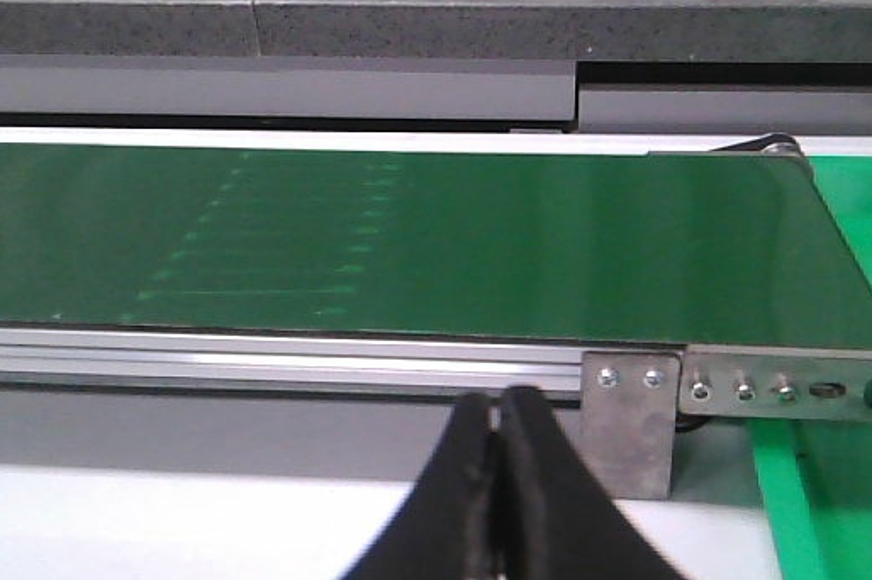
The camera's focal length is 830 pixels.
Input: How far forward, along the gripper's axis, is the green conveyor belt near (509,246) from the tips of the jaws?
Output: 0.222 metres
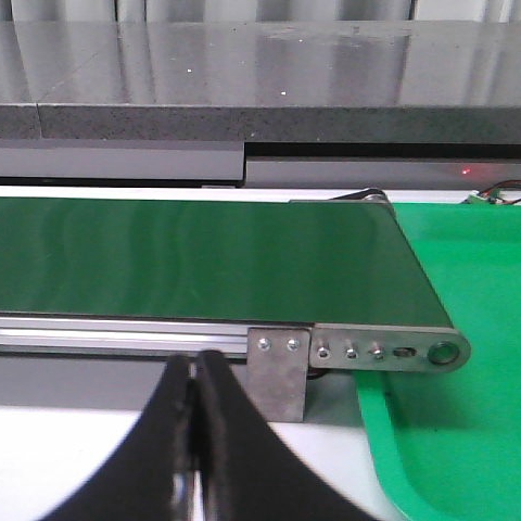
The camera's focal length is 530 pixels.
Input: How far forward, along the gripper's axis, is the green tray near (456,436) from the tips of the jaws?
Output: 0.142 metres
